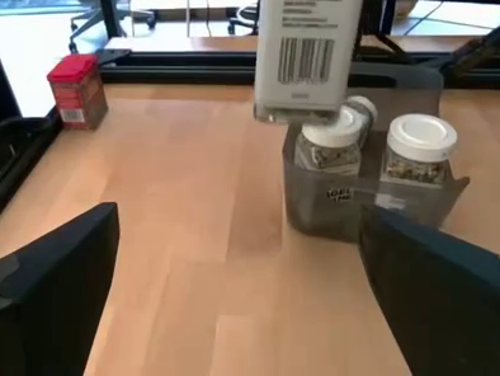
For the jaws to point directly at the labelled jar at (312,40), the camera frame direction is up.
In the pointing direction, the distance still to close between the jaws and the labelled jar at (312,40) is 96 millimeters.
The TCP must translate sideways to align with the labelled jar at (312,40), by 46 millimeters to the right.
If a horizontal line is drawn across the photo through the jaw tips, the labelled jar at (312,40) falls above it.
